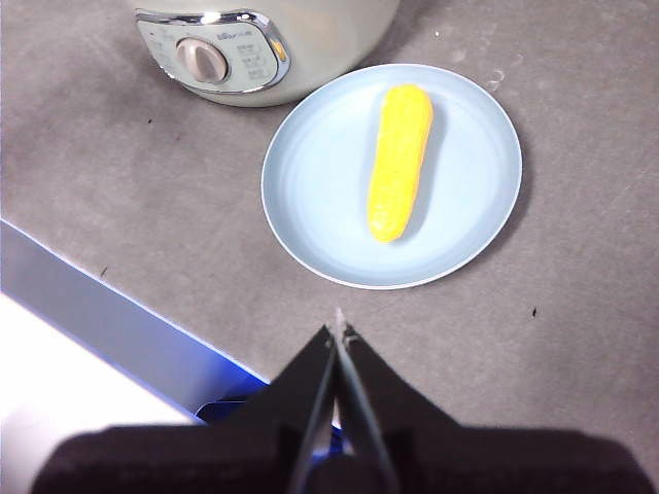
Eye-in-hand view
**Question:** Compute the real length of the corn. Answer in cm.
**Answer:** 12.6 centimetres.

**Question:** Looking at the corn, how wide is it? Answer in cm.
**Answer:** 3.4 centimetres.

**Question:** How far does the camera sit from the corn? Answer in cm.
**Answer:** 35.3 centimetres.

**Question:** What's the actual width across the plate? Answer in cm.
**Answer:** 20.0 centimetres.

